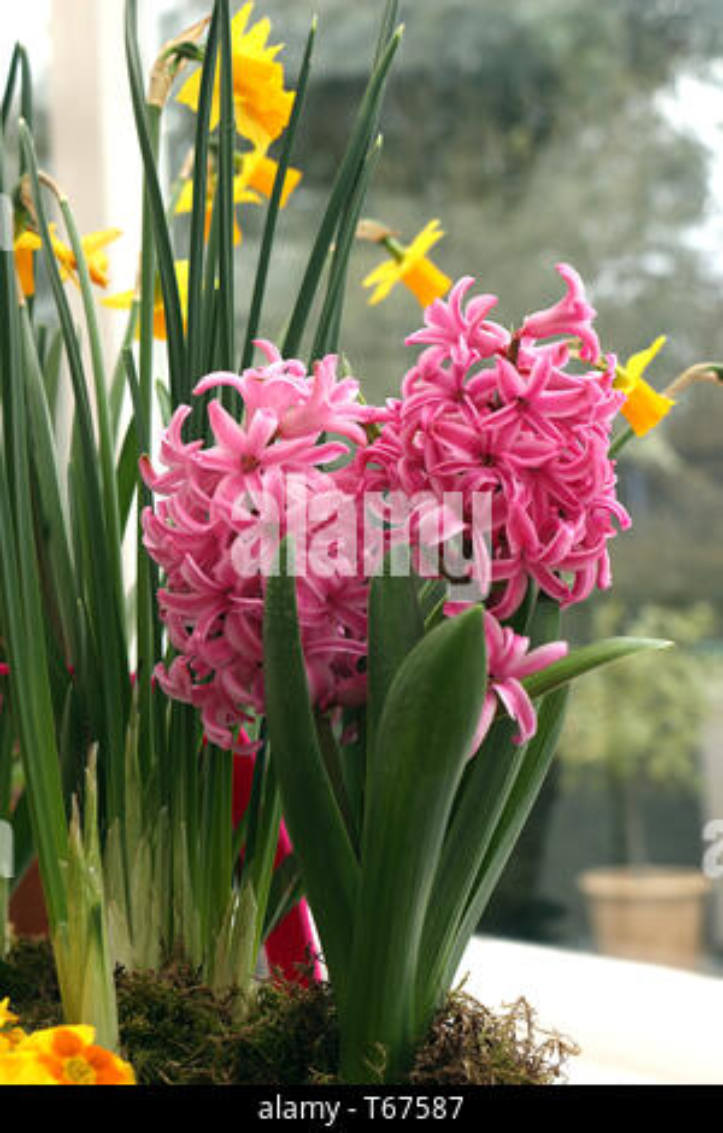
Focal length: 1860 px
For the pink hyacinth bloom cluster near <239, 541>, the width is 0.077 m.
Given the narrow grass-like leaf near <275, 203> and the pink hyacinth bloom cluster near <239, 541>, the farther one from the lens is the narrow grass-like leaf.
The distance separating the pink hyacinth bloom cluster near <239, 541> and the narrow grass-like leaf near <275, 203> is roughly 0.167 m.
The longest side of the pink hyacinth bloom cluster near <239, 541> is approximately 0.139 m.
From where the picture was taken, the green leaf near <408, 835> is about 0.611 m away.
